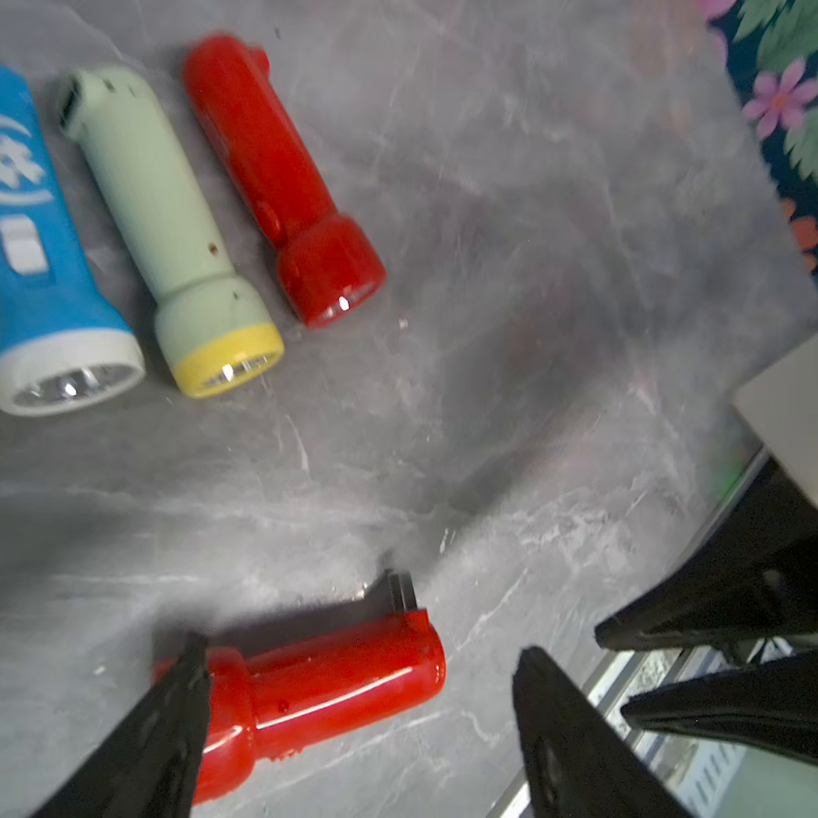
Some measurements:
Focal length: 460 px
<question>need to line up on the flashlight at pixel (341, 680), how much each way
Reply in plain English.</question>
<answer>To aim the arm at the flashlight at pixel (341, 680), jog it 1.2 centimetres left and 8.3 centimetres down.</answer>
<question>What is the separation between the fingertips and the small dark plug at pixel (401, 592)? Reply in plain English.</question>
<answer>From the fingertips, the distance to the small dark plug at pixel (401, 592) comes to 13.7 centimetres.</answer>
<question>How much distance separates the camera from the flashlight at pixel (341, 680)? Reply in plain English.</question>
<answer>From the viewpoint of this photo, the flashlight at pixel (341, 680) is 18.2 centimetres away.</answer>
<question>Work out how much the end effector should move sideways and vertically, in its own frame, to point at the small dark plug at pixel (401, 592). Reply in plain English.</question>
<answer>The in-plane displacement from the gripper axis to the small dark plug at pixel (401, 592) amounts to 1.4 centimetres right and 9.0 centimetres down.</answer>
